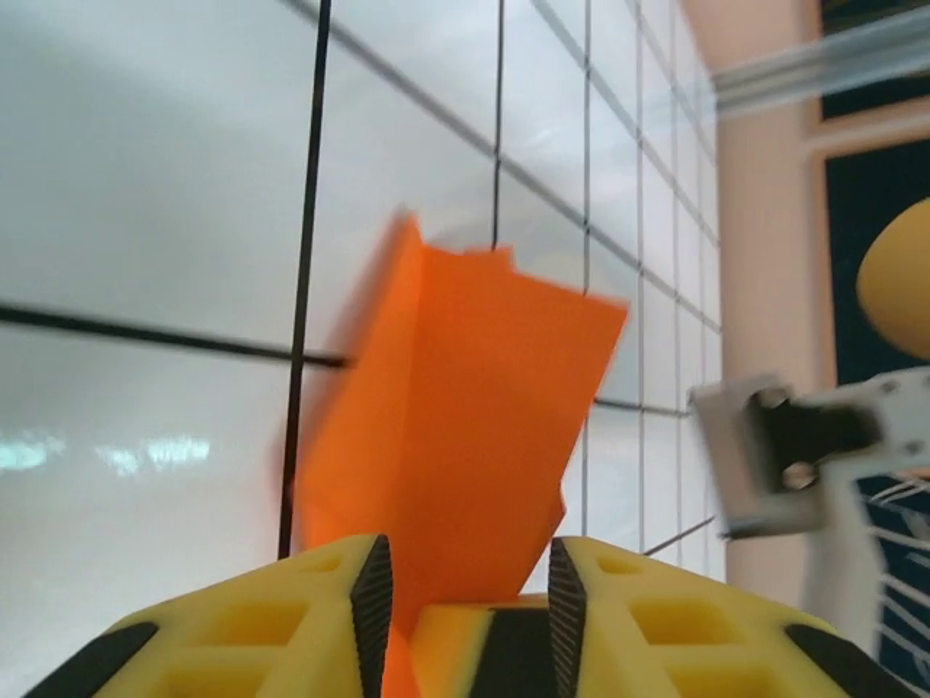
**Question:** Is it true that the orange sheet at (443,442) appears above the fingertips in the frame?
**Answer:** Yes.

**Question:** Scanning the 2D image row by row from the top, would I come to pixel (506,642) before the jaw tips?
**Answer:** No.

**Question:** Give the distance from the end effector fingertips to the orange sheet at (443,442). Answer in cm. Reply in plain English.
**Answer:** The orange sheet sits 9.4 centimetres from the gripper's fingertips.

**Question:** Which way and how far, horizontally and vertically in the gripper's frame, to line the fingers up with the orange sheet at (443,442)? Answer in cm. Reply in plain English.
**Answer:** Aligning the claw with the orange sheet at (443,442) in the gripper's own frame takes 0.8 centimetres to the left and 3.7 centimetres down.

